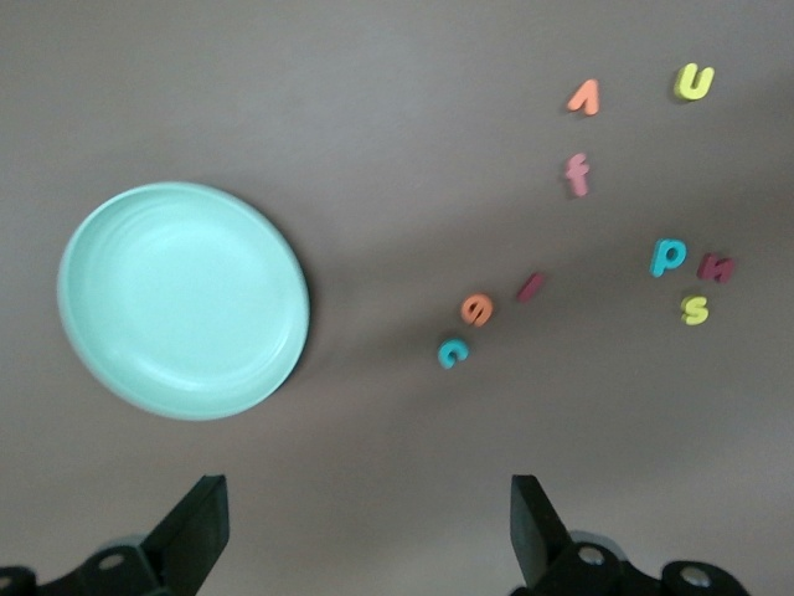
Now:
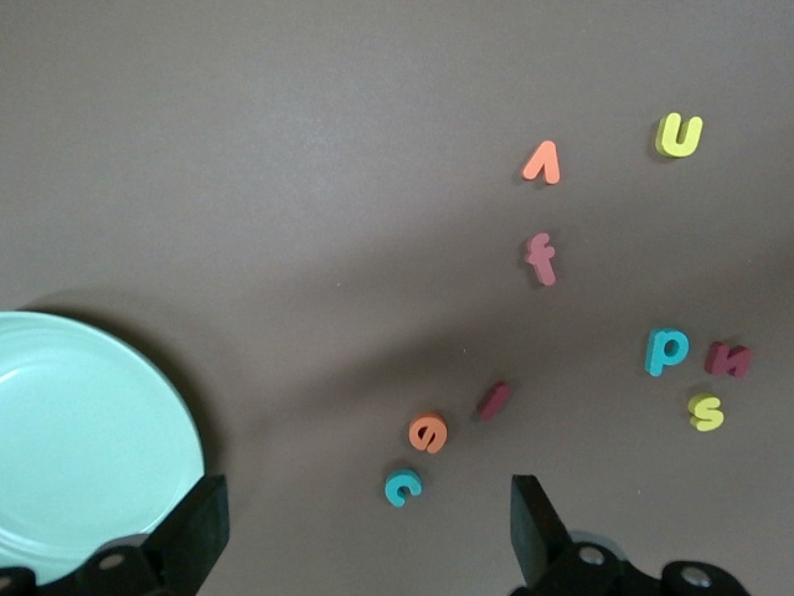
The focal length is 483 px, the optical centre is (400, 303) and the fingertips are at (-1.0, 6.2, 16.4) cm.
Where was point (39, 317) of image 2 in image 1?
[193, 191]
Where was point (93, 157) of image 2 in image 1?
[240, 70]
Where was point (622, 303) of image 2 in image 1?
[636, 216]
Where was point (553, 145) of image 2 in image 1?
[595, 84]
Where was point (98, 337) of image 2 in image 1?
[234, 208]
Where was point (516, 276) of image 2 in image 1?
[557, 187]
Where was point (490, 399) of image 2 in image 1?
[527, 285]
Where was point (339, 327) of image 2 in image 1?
[416, 217]
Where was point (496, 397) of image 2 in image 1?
[532, 285]
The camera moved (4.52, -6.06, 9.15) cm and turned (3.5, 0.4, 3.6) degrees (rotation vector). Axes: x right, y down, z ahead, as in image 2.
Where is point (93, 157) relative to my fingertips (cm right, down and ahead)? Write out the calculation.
Same point in image 1: (240, 70)
Lens distortion: small
With the camera's turn undone = (240, 70) rotated by (-3.5, -0.4, -3.6) degrees = (227, 115)
Disparity in x = 227 − 93 = 134 px
Pixels from centre = 227 − 400 = -173 px
Depth = (focal length × move right − pixels from centre × move ahead) ÷ disparity = (483 × 4.52 − (-173) × 9.15) ÷ 134 = (2183.16 − (-1582.95)) ÷ 134 = 3766.11 ÷ 134 = 28.1 cm
Right of the camera ≈ -18.1 cm
Down from the camera ≈ -8.6 cm
Offset = (right, down, depth) − fingertips = (-18.1, -8.6, 28.1) − (-1.0, 6.2, 16.4) = (-17.1, -14.8, 11.7) cm
Between the fingers? no
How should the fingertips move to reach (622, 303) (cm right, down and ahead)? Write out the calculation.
Same point in image 1: (636, 216)
Lens distortion: small
With the camera's turn undone = (636, 216) rotated by (-3.5, -0.4, -3.6) degrees = (625, 232)
Disparity in y = 232 − 303 = -71 px
Pixels from centre = 232 − 303 = -71 px
Depth = (focal length × move down − pixels from centre × move ahead) ÷ disparity = (483 × (-6.06) − (-71) × 9.15) ÷ (-71) = (-2926.98 − (-649.65)) ÷ (-71) = -2277.33 ÷ (-71) = 32.1 cm
Right of the camera = (x − centre x) × depth ÷ focal length = (622 − 400) × 32.1 ÷ 483 = 14.8 cm
Down from the camera = (y − centre y) × depth ÷ focal length = (303 − 303) × 32.1 ÷ 483 = 0.0 cm
Offset = (right, down, depth) − fingertips = (14.8, 0.0, 32.1) − (-1.0, 6.2, 16.4) = (15.8, -6.2, 15.7) cm
Between the fingers? no
